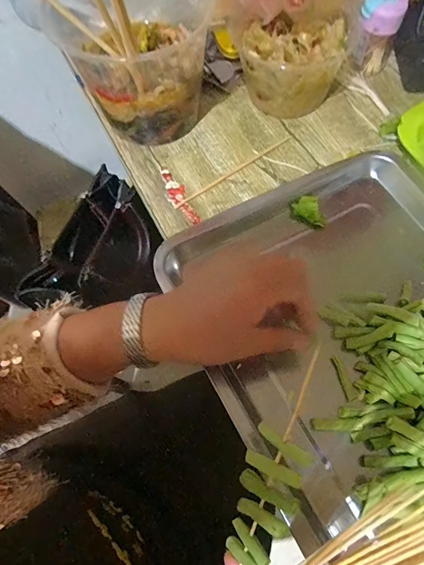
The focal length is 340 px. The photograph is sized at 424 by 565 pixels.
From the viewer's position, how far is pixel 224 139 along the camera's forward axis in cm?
43.6

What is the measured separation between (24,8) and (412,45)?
0.56 meters

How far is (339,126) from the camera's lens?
42.8 cm

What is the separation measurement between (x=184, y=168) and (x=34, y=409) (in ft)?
0.97

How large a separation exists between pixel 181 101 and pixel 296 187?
153mm

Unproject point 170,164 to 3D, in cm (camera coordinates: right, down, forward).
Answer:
(-4.5, -13.3, 42.2)

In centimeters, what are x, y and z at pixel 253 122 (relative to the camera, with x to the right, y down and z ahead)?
(5.4, -19.2, 44.5)

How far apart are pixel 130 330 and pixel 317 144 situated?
12.67 inches

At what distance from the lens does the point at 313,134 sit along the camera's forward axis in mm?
429

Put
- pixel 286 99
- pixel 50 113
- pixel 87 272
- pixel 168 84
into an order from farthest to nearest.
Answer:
1. pixel 50 113
2. pixel 87 272
3. pixel 286 99
4. pixel 168 84

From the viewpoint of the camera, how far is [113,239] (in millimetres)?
539

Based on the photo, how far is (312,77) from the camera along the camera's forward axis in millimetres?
393

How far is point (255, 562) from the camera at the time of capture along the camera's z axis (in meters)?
0.20

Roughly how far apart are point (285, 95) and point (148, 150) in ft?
0.55

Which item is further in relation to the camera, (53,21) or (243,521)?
(53,21)

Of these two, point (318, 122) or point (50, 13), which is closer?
point (318, 122)

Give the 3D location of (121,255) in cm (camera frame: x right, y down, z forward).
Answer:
(-13.4, -3.5, 54.2)

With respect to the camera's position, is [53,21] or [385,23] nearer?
[385,23]

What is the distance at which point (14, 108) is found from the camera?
2.536 feet

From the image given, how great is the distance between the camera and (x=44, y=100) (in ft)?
2.50

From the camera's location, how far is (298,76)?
1.263 feet

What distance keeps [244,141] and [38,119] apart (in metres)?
0.57

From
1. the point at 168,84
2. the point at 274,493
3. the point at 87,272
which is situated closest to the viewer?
the point at 274,493
